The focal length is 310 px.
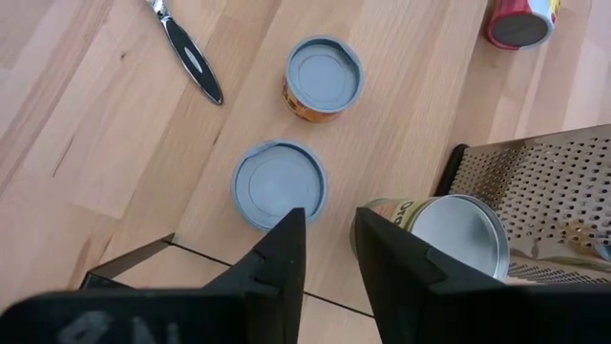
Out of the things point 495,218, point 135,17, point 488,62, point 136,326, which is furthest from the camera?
point 488,62

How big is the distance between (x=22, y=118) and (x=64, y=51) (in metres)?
0.071

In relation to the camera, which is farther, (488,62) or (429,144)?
(488,62)

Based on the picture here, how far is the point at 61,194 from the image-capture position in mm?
271

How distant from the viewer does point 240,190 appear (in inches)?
8.05

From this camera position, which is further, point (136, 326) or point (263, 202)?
point (263, 202)

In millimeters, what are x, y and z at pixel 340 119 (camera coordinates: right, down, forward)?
(33, -47, 282)

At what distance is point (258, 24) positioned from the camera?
1.066 feet

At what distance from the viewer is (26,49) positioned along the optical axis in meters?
0.280

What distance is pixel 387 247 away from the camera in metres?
0.077

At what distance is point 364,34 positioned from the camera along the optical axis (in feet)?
0.974

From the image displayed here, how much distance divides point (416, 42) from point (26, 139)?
14.70 inches

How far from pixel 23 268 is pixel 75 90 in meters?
0.161

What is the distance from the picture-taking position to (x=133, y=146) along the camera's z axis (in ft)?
0.942

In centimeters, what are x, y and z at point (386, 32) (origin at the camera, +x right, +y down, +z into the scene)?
(8.0, -13.7, 30.2)

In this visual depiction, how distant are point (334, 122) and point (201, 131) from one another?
0.422 ft

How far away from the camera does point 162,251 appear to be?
0.817 ft
